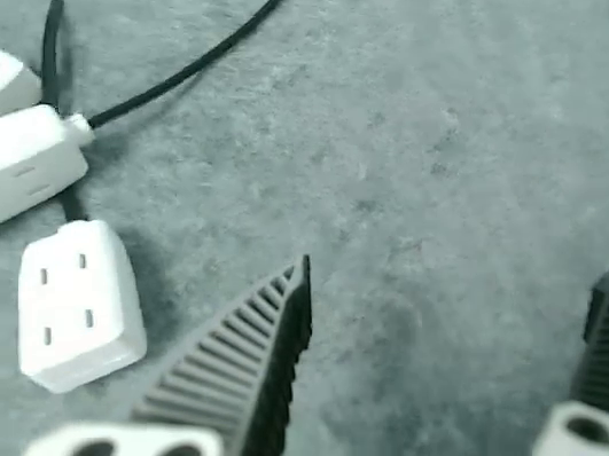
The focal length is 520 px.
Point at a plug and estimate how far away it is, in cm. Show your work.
Position in the image: (80, 317)
Opposite edges: (58, 229), (89, 382)
Apparent span = √((89 - 58)² + (382 - 229)²) = 156 px
Physical span ≈ 4.4 cm
Depth = focal length · physical span / apparent span = 520 · 4.4 / 156 = 14.7 cm
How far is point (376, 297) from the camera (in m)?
0.16
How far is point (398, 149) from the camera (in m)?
0.18
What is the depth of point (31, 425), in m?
0.15
